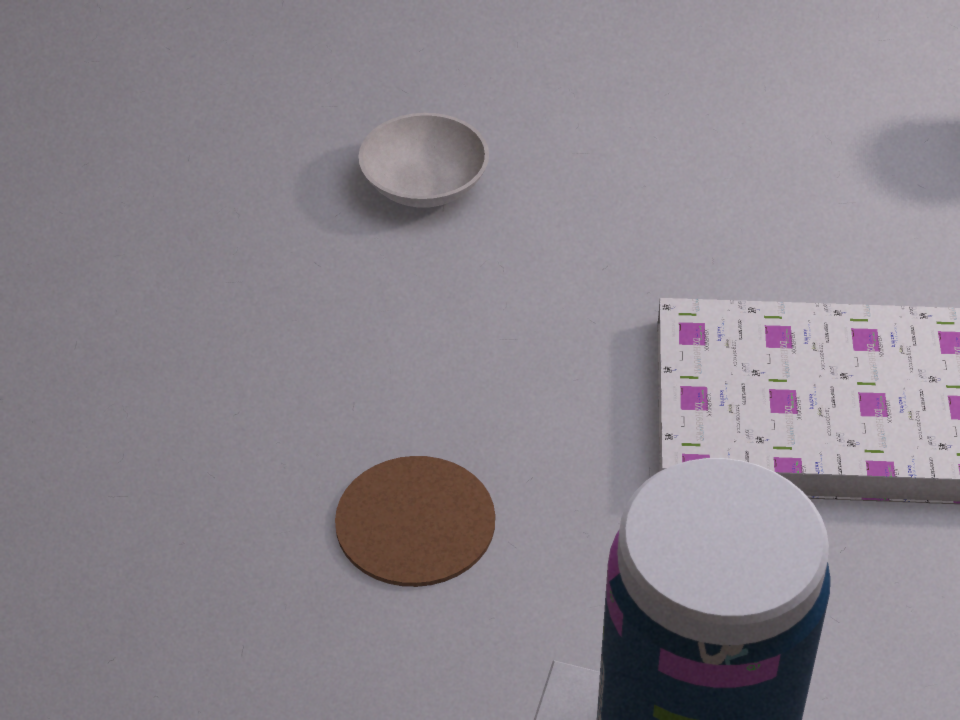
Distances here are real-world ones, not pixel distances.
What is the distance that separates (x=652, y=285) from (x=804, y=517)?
25.41 inches

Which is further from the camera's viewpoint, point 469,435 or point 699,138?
point 699,138

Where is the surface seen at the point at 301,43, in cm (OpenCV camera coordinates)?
(-13.6, -24.1, 142.1)

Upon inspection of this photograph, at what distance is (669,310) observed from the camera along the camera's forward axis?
1193 mm

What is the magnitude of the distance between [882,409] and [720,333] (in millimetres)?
113

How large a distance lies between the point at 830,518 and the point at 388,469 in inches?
10.47

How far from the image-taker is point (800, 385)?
114.8cm

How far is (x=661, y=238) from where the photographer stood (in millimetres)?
1272

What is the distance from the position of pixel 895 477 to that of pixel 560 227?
1.007 ft

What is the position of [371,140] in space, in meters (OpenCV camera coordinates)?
(-0.076, -0.153, 1.305)

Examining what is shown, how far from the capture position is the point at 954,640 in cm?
104.9

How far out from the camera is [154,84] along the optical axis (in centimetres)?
138.9

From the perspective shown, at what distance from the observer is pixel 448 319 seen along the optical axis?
48.11 inches

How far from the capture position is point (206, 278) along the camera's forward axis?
1249mm

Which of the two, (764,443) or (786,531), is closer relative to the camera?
(786,531)

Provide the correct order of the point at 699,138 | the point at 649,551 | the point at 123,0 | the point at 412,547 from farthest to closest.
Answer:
1. the point at 123,0
2. the point at 699,138
3. the point at 412,547
4. the point at 649,551

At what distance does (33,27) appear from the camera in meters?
1.437
